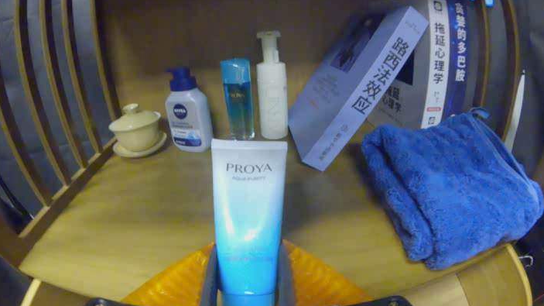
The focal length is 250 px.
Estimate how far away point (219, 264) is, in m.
0.12
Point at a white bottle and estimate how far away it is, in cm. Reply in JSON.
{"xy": [187, 108], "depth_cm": 32.9}
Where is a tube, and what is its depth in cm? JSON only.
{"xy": [249, 160], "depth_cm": 12.3}
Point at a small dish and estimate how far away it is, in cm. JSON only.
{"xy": [122, 150], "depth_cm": 34.9}
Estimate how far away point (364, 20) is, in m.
0.30
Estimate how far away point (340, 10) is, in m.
0.34
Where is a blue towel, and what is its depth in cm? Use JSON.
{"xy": [463, 197], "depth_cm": 13.9}
